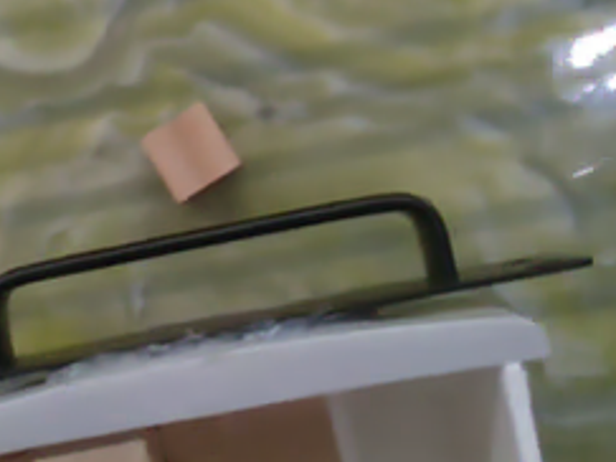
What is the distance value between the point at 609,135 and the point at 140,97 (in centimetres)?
19.3

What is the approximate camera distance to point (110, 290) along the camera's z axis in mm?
475

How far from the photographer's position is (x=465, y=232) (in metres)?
0.49

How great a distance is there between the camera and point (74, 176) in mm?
472

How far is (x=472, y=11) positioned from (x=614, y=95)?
0.07 meters

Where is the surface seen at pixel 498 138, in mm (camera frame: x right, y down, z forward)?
(77, -38, 485)

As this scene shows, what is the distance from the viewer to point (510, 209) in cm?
48.7

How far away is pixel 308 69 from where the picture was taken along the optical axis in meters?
0.48

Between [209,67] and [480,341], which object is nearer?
[480,341]

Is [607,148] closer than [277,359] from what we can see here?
No

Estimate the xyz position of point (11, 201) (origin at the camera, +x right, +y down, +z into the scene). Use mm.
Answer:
(-124, -12, 471)

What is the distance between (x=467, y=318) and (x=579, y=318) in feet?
0.66

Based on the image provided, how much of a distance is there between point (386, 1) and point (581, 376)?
0.570 feet

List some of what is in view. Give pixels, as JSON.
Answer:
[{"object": "black handle", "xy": [214, 234]}]

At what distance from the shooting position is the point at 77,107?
0.47 meters

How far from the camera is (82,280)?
47.4cm

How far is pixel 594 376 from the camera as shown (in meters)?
0.49

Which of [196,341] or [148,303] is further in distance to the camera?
[148,303]
